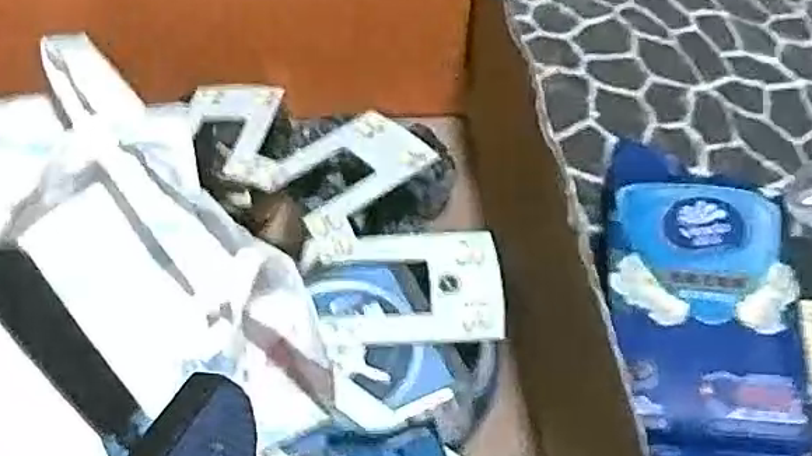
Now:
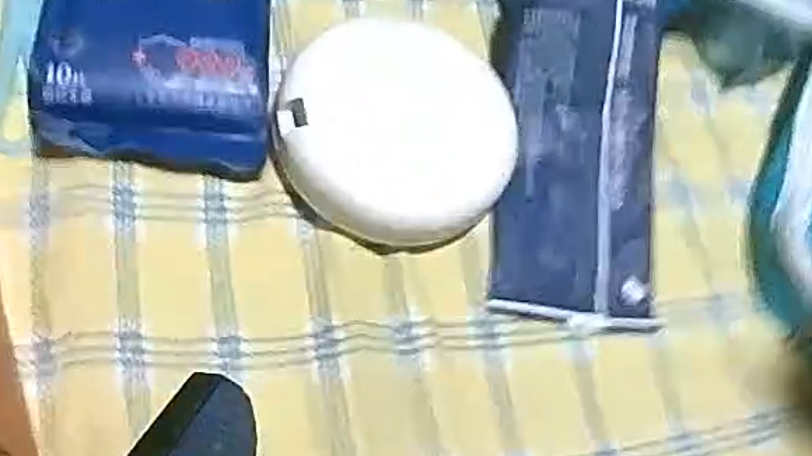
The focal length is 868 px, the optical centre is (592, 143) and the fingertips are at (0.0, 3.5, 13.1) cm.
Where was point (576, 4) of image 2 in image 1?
out of view
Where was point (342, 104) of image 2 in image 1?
out of view
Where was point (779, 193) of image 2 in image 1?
out of view
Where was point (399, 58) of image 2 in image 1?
out of view
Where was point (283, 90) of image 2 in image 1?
out of view
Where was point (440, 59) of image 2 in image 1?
out of view
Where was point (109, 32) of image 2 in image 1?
[676, 366]
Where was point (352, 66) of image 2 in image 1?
out of view
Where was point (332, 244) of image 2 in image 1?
out of view
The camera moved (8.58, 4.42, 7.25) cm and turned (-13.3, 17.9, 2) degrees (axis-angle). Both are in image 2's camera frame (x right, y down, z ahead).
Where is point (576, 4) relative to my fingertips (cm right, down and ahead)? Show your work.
Match in image 1: out of view, so can't triangulate
Estimated depth: about 30.9 cm
Right of the camera = (x - centre x) * depth / focal length = (576 - 592) * 30.9 / 868 = -0.6 cm
Down from the camera = (y - centre y) * depth / focal length = (4 - 143) * 30.9 / 868 = -4.9 cm
Offset = (right, down, depth) - fingertips = (-0.6, -4.9, 30.9) - (0.0, 3.5, 13.1) = (-0.6, -8.4, 17.8) cm
Would closing now pinch that exact spot? no
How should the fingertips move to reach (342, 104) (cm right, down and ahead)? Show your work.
Match in image 1: out of view, so can't triangulate
Estimated depth: about 25.7 cm
Right of the camera: about -7.6 cm
Down from the camera: about -1.2 cm
Offset = (right, down, depth) - fingertips = (-7.6, -1.2, 25.7) - (0.0, 3.5, 13.1) = (-7.6, -4.7, 12.6) cm
Would closing now pinch that exact spot? no
